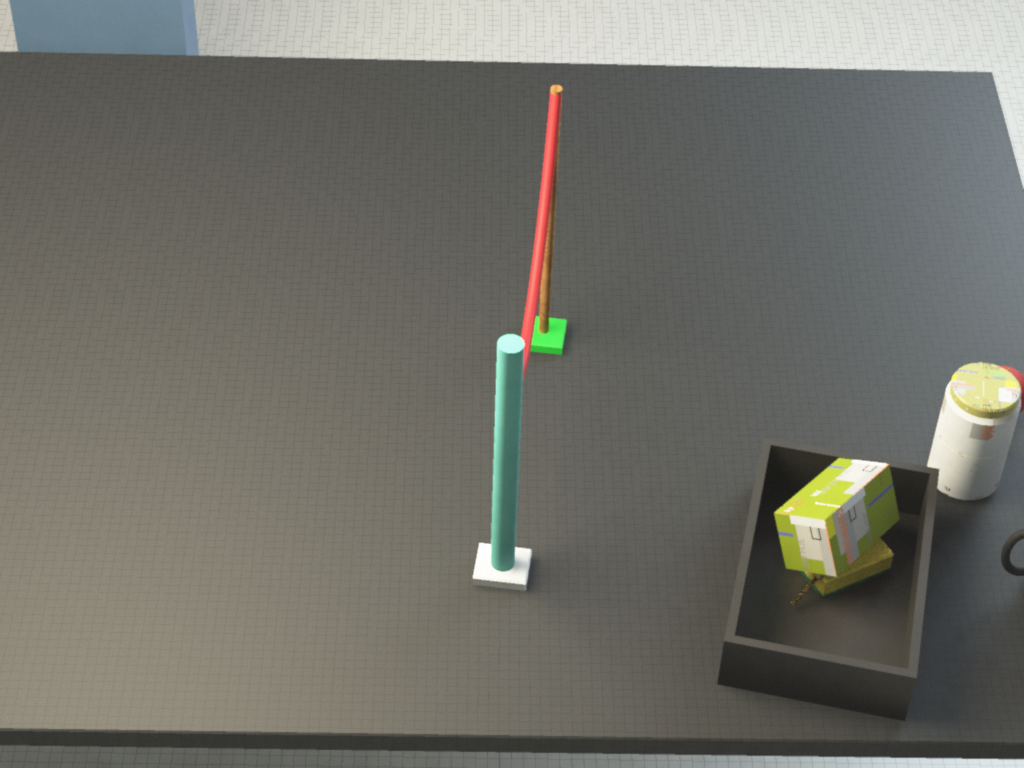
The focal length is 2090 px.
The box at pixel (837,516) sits 2.24 metres from the camera.
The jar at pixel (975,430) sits 2.34 metres from the camera.
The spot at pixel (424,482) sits 2.42 metres from the camera.
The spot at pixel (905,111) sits 2.94 metres from the camera.
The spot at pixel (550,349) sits 2.57 metres from the camera.
